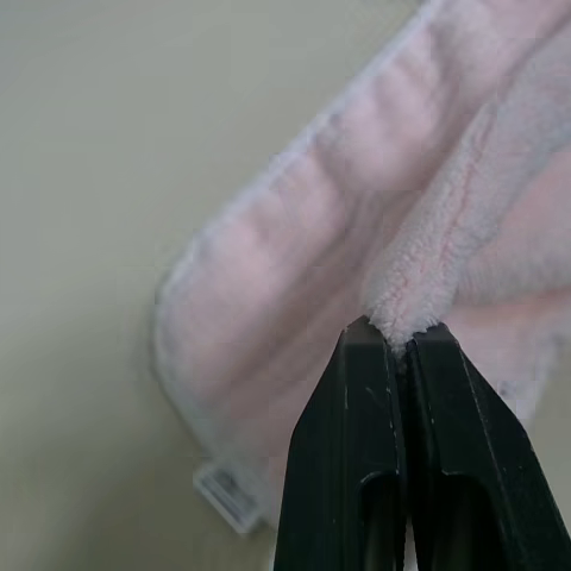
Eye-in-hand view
A grasp on the white label requires a jaw opening of about 1.3 cm.
